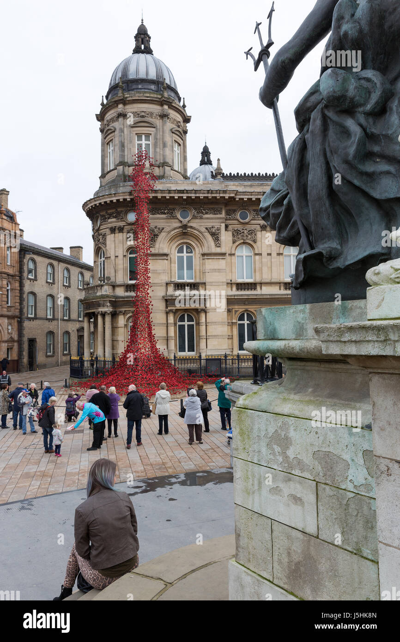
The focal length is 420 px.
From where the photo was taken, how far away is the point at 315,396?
2.72 m

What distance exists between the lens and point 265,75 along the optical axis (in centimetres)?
343

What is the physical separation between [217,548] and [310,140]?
4.25m

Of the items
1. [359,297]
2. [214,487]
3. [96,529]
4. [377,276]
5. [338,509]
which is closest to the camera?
[377,276]

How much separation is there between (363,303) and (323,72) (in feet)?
5.60

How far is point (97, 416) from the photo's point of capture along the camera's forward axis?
35.0ft

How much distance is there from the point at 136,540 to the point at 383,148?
3.92 metres

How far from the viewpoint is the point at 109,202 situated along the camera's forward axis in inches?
1124

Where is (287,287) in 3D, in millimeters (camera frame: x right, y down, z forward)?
(6193, -2369, 29406)

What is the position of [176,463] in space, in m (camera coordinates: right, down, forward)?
(-0.52, 3.20, 9.30)

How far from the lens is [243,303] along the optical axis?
2911 cm

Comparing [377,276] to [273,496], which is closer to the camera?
[377,276]

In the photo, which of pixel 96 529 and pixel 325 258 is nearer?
pixel 325 258

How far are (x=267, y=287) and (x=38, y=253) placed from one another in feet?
84.4

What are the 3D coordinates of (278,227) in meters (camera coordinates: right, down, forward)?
(0.69, -0.82, 3.65)

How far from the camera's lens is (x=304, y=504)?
2.54 metres

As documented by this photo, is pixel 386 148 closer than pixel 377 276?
No

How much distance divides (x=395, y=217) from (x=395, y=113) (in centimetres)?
63

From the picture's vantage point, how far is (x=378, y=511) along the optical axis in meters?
1.95

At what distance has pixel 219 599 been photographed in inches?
136

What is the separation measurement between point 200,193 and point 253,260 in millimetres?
6023

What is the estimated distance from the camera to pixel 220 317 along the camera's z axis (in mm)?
28219

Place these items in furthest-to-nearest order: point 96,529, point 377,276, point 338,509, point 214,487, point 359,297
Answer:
1. point 214,487
2. point 96,529
3. point 359,297
4. point 338,509
5. point 377,276
